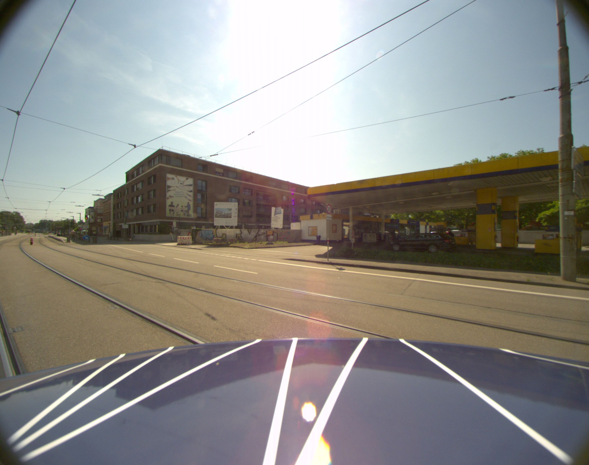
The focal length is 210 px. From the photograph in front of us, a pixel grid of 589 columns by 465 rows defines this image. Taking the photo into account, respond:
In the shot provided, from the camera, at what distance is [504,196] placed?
1796 cm

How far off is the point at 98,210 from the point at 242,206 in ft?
220

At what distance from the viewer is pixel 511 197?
1856cm

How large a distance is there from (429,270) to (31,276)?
1584cm

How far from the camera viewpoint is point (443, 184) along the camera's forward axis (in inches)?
545

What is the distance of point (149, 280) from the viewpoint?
712 centimetres

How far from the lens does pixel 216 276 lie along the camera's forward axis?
795cm

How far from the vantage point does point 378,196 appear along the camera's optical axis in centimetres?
1823

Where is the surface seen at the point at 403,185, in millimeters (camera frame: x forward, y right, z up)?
(14080, 7302, 3325)

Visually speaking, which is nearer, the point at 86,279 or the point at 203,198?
the point at 86,279

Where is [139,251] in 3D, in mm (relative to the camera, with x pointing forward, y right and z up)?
(18443, -13954, -1442)

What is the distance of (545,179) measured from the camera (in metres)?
12.0

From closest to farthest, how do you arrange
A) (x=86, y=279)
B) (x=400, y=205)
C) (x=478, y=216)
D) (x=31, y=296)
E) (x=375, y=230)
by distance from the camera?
1. (x=31, y=296)
2. (x=86, y=279)
3. (x=478, y=216)
4. (x=400, y=205)
5. (x=375, y=230)

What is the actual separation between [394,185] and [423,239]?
5141 millimetres

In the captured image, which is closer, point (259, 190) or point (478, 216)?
point (478, 216)

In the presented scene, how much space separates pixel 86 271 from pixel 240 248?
12.6 metres

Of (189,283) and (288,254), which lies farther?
(288,254)

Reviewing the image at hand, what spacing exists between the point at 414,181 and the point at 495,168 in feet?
12.8

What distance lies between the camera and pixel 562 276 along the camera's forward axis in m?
7.02

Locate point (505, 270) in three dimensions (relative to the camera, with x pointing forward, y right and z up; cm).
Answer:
(921, 935, -159)

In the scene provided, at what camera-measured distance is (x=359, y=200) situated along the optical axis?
20267 millimetres

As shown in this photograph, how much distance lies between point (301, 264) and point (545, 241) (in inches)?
593

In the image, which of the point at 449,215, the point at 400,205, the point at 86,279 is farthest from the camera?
the point at 449,215
